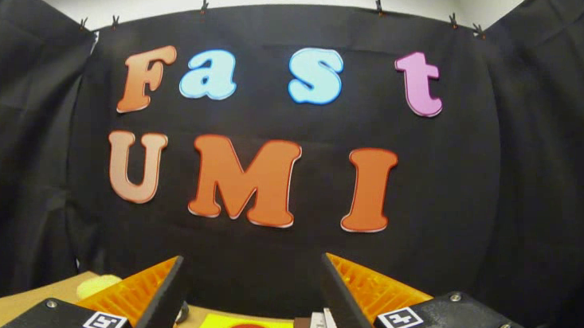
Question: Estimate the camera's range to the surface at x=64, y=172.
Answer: 34.3 in.

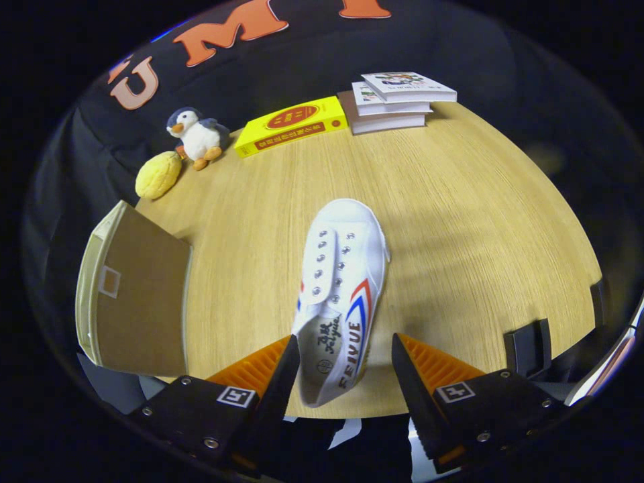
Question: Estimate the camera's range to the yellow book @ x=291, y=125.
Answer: 16.8 in.

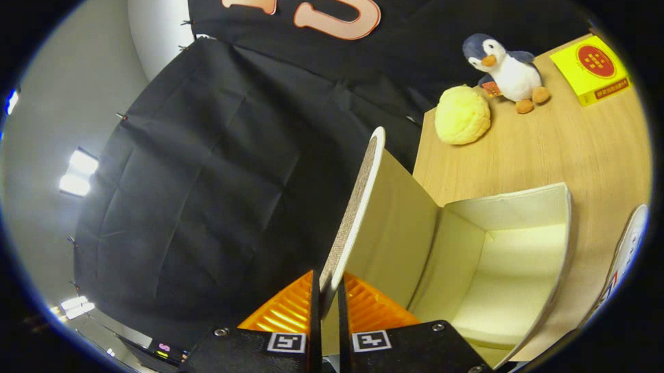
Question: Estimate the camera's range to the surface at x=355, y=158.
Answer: 40.9 in.

